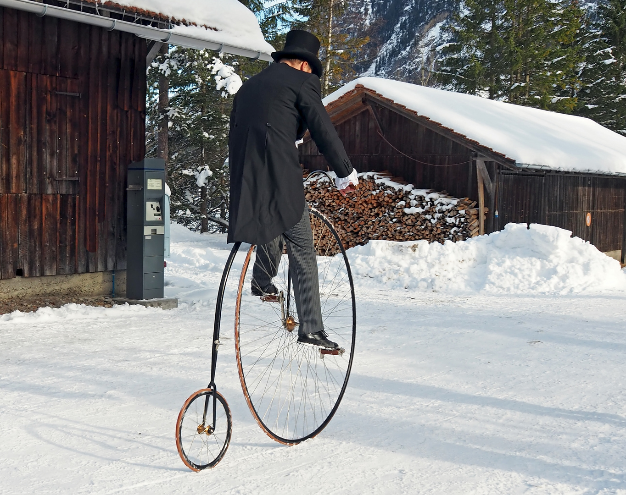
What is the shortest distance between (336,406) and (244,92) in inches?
77.7

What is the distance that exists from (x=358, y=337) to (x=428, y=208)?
9801 millimetres

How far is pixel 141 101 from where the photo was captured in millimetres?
9305

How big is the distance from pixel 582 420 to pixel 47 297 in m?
6.52

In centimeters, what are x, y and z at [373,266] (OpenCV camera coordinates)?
(114, 35, 1230)

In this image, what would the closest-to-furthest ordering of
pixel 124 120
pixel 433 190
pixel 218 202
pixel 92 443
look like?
pixel 92 443 < pixel 124 120 < pixel 433 190 < pixel 218 202

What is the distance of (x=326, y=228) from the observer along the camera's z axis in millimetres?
12391

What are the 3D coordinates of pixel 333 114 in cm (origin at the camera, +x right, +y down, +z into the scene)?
(59, -376, 1844)

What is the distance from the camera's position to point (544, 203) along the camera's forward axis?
1709 centimetres

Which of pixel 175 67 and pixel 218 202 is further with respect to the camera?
pixel 218 202

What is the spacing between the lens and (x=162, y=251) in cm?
873

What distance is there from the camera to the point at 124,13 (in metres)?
7.94

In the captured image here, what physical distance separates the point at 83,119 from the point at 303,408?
580 centimetres

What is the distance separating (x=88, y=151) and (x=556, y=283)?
779 centimetres

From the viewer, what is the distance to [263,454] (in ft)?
12.1

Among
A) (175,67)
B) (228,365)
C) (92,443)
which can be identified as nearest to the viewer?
(92,443)

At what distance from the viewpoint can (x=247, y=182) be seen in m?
3.77

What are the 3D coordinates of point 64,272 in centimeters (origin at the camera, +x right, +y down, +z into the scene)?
(-324, 32, 849)

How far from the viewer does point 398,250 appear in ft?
41.4

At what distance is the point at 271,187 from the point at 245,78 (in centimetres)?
2502

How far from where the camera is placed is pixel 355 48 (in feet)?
103

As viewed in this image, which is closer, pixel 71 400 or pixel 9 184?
pixel 71 400

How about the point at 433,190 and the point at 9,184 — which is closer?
the point at 9,184
